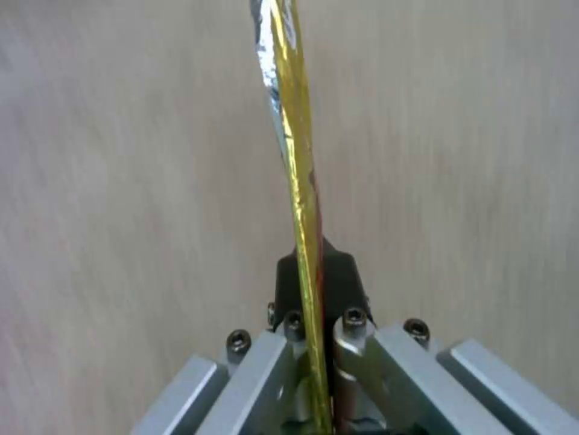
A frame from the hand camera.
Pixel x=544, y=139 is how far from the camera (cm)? 28.4 centimeters
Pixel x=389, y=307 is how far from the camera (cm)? 22.6 centimeters
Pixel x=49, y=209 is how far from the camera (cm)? 23.7 centimeters
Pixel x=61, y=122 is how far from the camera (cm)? 26.2 centimeters
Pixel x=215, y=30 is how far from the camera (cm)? 30.5 centimeters
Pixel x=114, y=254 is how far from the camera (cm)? 22.8 centimeters
